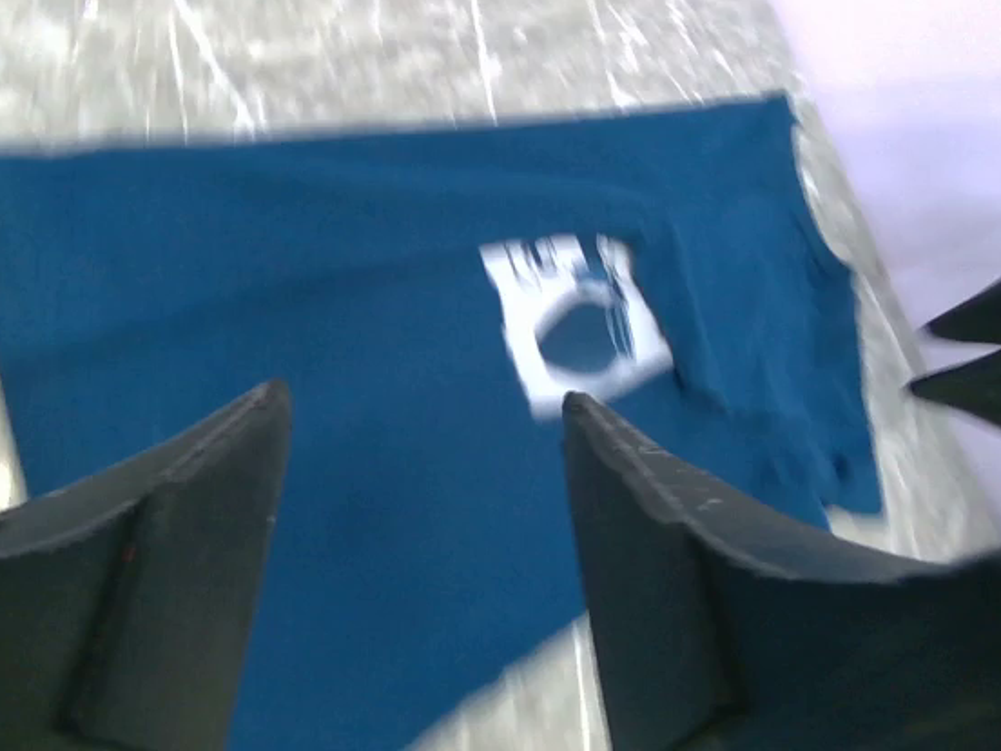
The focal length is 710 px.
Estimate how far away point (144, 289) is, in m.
0.341
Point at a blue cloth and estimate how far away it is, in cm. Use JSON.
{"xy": [155, 280], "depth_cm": 34.5}
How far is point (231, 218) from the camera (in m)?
0.370
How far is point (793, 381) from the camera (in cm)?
55.4
